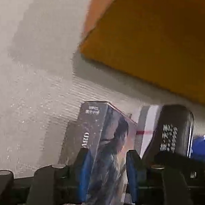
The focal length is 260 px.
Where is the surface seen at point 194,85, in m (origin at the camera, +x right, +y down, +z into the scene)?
(0.098, -0.018, 0.263)

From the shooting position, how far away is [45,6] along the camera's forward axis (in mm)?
251

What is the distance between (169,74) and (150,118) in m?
0.089

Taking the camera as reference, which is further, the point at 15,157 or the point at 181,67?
the point at 181,67

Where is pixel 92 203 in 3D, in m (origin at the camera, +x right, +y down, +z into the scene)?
(-0.006, 0.057, 0.138)

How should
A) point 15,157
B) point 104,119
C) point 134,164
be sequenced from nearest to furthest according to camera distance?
point 134,164, point 104,119, point 15,157

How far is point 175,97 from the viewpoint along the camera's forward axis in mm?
284

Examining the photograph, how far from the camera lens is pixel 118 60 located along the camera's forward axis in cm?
24.4

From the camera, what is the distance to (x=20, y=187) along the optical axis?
3.56 inches

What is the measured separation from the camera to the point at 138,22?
19.7 cm

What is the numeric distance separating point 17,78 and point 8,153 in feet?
0.212

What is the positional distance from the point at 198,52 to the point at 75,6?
14.0cm

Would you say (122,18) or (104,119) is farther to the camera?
(122,18)

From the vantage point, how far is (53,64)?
9.16 inches

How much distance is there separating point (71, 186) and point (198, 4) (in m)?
0.152

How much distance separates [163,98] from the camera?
0.906 ft

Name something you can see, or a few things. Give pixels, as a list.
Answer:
- illustrated card box (102, 155)

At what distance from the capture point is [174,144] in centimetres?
16.3
